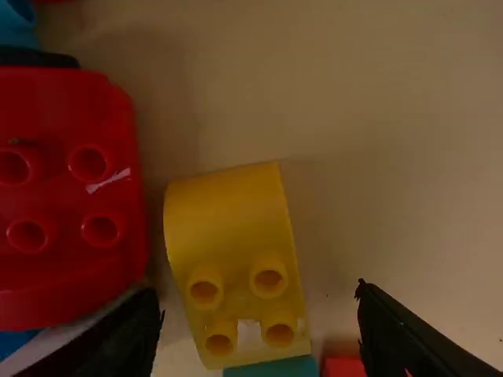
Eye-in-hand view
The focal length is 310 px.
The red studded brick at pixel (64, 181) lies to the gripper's left.
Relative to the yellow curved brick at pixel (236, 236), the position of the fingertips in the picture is lower.
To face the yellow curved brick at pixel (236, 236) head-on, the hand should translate 0 in left and 1 in up.
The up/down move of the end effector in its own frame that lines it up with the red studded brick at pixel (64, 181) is 2 in up.
